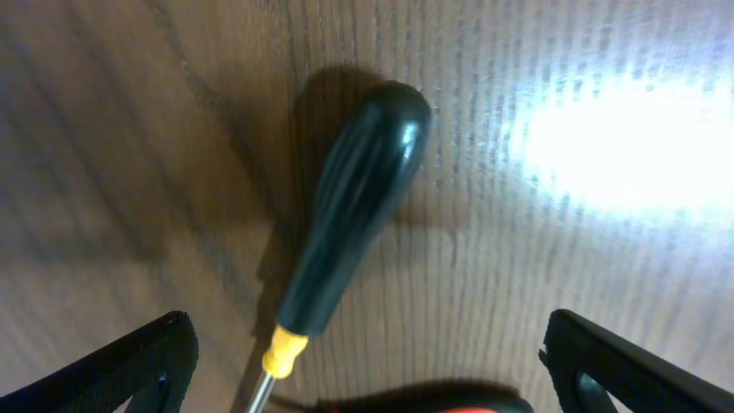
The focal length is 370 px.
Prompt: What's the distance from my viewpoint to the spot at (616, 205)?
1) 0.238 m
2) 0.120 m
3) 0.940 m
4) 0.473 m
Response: 2

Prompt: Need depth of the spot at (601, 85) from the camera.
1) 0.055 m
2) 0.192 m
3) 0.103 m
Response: 3

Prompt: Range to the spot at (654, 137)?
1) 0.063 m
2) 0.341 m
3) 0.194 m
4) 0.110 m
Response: 4

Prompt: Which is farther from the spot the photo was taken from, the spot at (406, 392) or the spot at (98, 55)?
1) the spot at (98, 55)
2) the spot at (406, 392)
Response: 2

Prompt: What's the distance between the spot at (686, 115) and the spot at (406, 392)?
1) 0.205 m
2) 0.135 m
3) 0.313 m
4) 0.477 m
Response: 2

